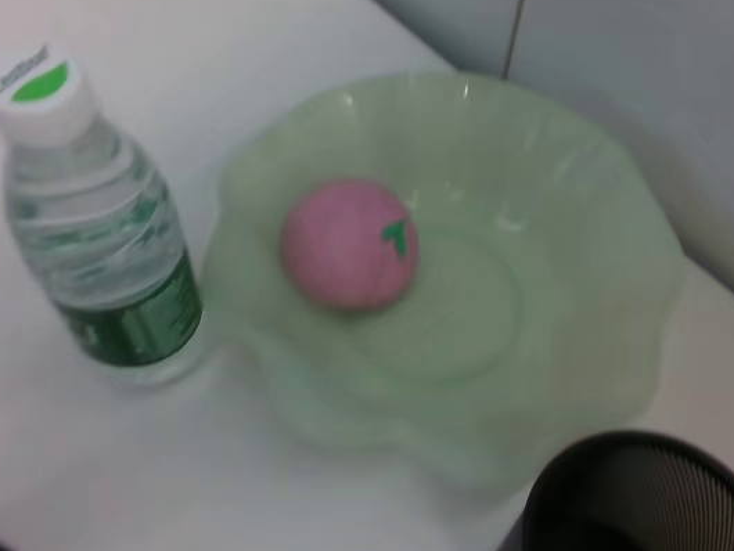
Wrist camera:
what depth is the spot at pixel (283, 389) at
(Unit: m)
0.349 m
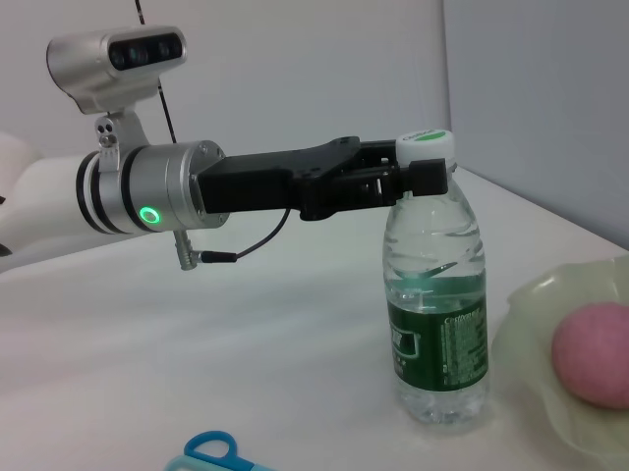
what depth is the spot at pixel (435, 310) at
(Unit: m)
0.335 m
